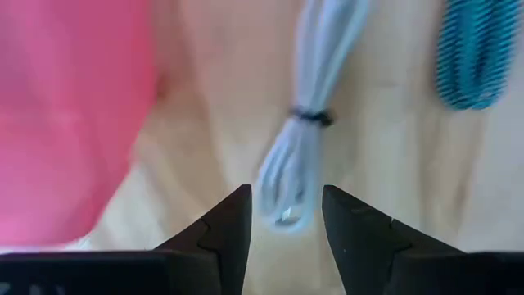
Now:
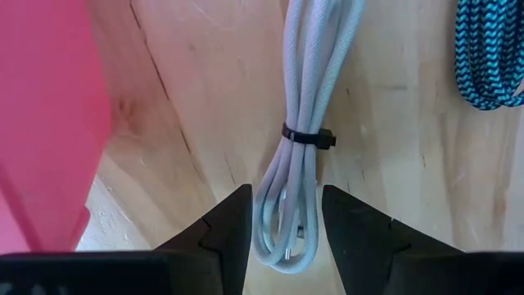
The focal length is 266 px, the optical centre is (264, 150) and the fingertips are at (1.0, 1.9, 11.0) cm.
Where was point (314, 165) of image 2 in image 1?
[317, 141]
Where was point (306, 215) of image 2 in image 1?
[306, 184]
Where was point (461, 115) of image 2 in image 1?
[438, 113]
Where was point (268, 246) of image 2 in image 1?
[268, 207]
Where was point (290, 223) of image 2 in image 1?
[288, 188]
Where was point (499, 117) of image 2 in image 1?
[468, 118]
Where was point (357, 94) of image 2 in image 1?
[354, 86]
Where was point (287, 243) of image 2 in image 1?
[287, 204]
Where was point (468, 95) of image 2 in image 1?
[446, 95]
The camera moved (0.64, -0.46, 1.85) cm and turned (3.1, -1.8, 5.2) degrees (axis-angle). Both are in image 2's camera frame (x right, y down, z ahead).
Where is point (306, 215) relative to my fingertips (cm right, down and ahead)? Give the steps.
Same point in image 1: (306, 184)
Lens distortion: small
With the camera's turn undone = (306, 184) rotated by (-3.1, 1.8, -5.2) degrees = (319, 195)
Parallax in y = 195 - 215 = -20 px
Pixels from centre = 195 - 150 = 45 px
Depth = (focal length * move down - pixels from centre * move ahead) / parallax = (266 * (-0.46) - 45 * 1.85) / (-20) = (-122.36 - 83.25) / (-20) = -205.61 / (-20) = 10.3 cm
Right of the camera = (x - centre x) * depth / focal length = (306 - 264) * 10.3 / 266 = 1.6 cm
Down from the camera = (y - centre y) * depth / focal length = (215 - 150) * 10.3 / 266 = 2.5 cm
From the fingertips = (right, down, depth) - fingertips = (1.6, 2.5, 10.3) - (1.0, 1.9, 11.0) = (0.6, 0.6, -0.7) cm
Between the fingers? yes
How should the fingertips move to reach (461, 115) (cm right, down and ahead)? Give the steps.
Same point in image 1: (438, 113)
Lens distortion: small
With the camera's turn undone = (438, 113) rotated by (-3.1, 1.8, -5.2) degrees = (445, 111)
Parallax in x = 445 - 461 = -16 px
Pixels from centre = 445 - 264 = 181 px
Depth = (focal length * move right - pixels from centre * move ahead) / parallax = (266 * 0.64 - 181 * 1.85) / (-16) = (170.24 - 334.85) / (-16) = -164.61 / (-16) = 10.3 cm
Right of the camera: about 7.8 cm
Down from the camera: about -1.4 cm
From the fingertips = (right, down, depth) - fingertips = (7.8, -1.4, 10.3) - (1.0, 1.9, 11.0) = (6.8, -3.3, -0.7) cm
Between the fingers? no
